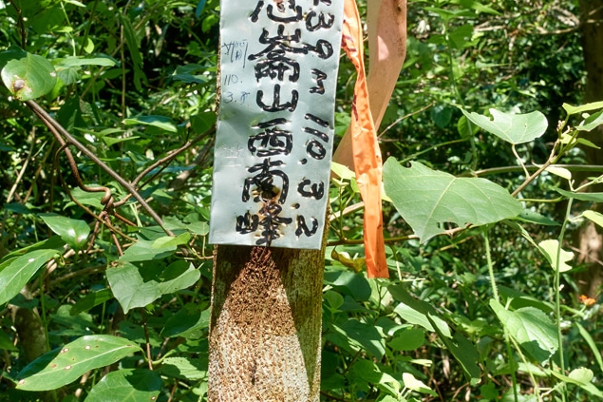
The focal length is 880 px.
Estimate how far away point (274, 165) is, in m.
0.665
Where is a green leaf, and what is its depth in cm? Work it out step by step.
Position in the image: (444, 199)
Edges: (385, 186), (521, 212)
Size in pixels = √((521 − 385)² + (212 − 186)²) = 138 px
Physical size ≈ 10.3 cm
Distance from the camera = focal length × physical size ÷ size in pixels = 880 × 10.3 ÷ 138 = 65.7 cm
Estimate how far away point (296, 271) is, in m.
0.659
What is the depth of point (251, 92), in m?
0.663
